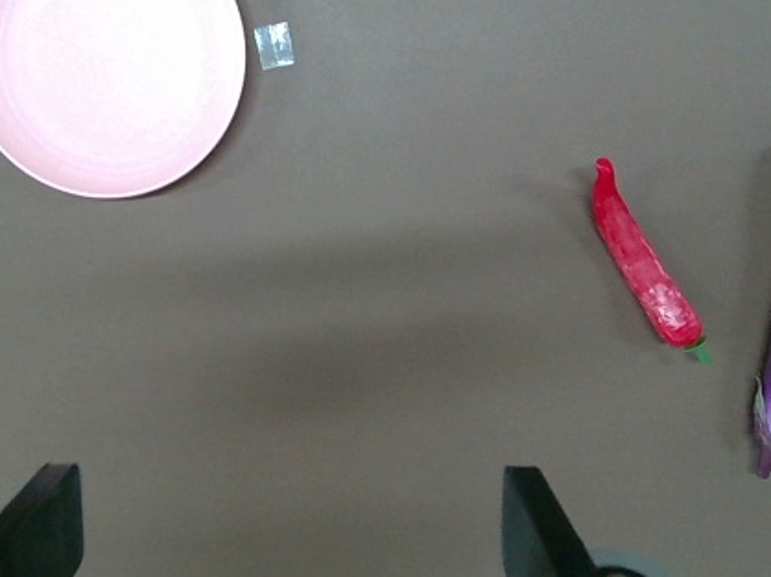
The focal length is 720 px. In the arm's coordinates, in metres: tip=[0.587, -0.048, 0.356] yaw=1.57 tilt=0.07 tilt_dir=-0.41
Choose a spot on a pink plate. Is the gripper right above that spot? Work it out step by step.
Pink plate: pixel (102, 30)
Going straight down, the gripper lands at: (340, 220)
Offset right in the image ≈ -0.166 m
Offset up in the image ≈ 0.139 m
Image right, in the arm's axes = (cos(yaw), sin(yaw)) = (cos(1.57), sin(1.57)) = (0.001, 1.000)
Image up, in the arm's axes = (-sin(yaw), cos(yaw)) = (-1.000, 0.001)
Move = offset right × image right + offset up × image up = -0.166 × (0.001, 1.000) + 0.139 × (-1.000, 0.001) = (-0.139, -0.166) m
New position = tip + move = (0.587, -0.048) + (-0.139, -0.166) = (0.448, -0.214) m
Distance to move = √((-0.139)² + (-0.166)²) = 0.217 m
Lined up (within 0.02 m)? 0.217 ≥ 0.02, so no
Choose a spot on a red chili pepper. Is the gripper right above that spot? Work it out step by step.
Red chili pepper: pixel (676, 323)
Going straight down, the gripper lands at: (340, 220)
Offset right in the image ≈ 0.238 m
Offset up in the image ≈ -0.073 m
Image right, in the arm's axes = (cos(yaw), sin(yaw)) = (cos(1.57), sin(1.57)) = (0.001, 1.000)
Image up, in the arm's axes = (-sin(yaw), cos(yaw)) = (-1.000, 0.001)
Move = offset right × image right + offset up × image up = 0.238 × (0.001, 1.000) + (-0.073) × (-1.000, 0.001) = (0.073, 0.238) m
New position = tip + move = (0.587, -0.048) + (0.073, 0.238) = (0.660, 0.190) m
Distance to move = √(0.073² + 0.238²) = 0.249 m
Lined up (within 0.02 m)? 0.249 ≥ 0.02, so no
